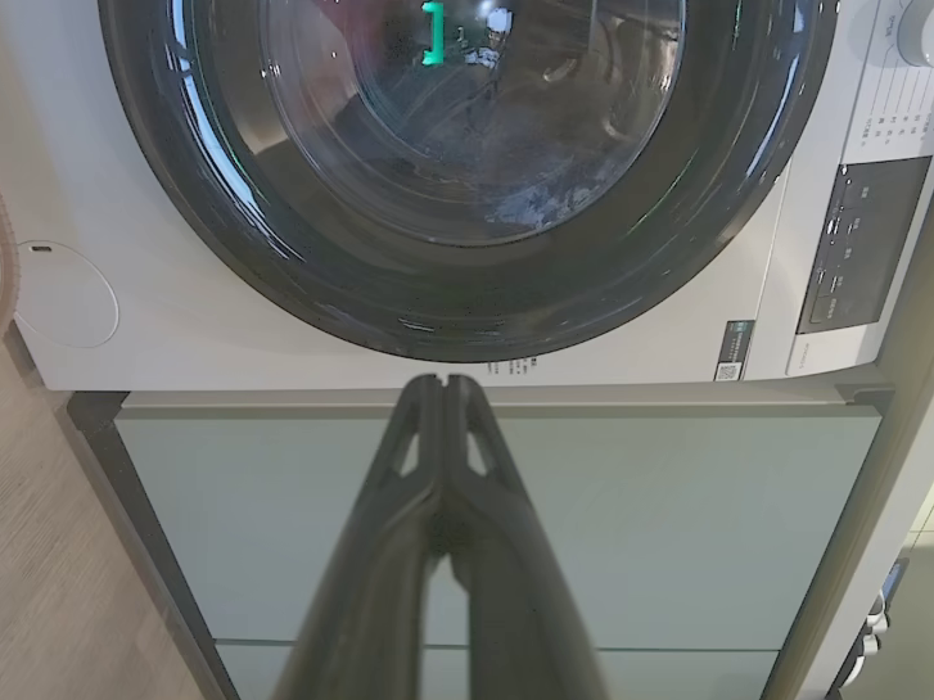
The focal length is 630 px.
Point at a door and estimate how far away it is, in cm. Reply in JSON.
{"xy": [464, 298], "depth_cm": 50.2}
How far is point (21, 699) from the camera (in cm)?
61.9
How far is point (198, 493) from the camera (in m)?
0.70
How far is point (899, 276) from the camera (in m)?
0.51
